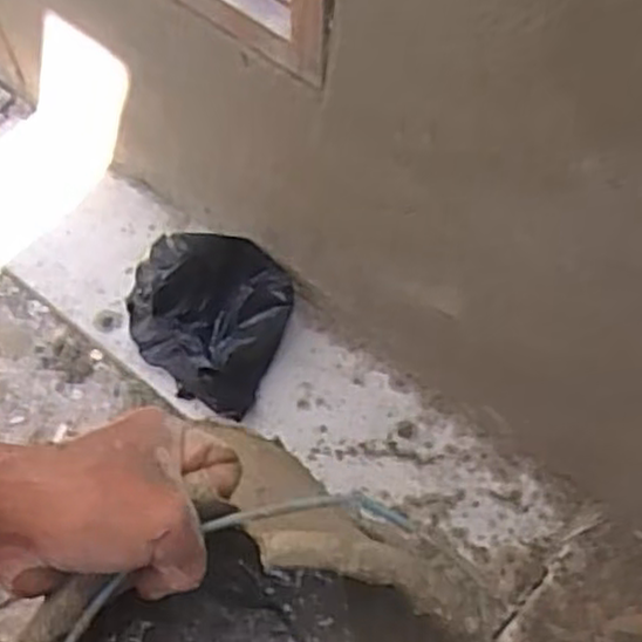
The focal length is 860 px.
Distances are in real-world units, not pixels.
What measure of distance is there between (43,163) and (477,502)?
1.09 m

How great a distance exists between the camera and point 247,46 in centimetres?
113.2

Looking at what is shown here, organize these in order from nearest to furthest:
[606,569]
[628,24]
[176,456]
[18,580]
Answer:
[18,580] < [176,456] < [628,24] < [606,569]

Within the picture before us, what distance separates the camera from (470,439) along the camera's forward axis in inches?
58.38

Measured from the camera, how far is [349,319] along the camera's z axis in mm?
1528

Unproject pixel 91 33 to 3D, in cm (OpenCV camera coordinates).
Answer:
(-36.1, -44.2, 139.7)

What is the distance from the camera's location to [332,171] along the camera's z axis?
48.85 inches

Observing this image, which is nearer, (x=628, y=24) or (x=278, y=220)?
(x=628, y=24)

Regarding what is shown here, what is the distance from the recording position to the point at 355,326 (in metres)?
1.53

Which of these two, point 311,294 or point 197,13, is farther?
point 311,294

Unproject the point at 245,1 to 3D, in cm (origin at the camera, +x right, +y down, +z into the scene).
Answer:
(-9.4, -37.8, 109.4)

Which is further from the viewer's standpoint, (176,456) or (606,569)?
(606,569)

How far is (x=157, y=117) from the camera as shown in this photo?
1448mm

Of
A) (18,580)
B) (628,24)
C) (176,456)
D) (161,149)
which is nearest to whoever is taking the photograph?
(18,580)

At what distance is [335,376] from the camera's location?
1.52 meters

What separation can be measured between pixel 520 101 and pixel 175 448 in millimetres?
625

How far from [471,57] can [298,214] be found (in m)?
0.54

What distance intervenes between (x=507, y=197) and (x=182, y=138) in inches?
25.05

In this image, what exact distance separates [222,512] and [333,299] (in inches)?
43.98

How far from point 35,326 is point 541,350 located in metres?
0.90

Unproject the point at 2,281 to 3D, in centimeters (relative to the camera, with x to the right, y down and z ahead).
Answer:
(-58.8, -6.9, 158.0)

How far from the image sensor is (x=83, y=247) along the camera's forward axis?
165.3cm

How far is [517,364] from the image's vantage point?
1.29 meters
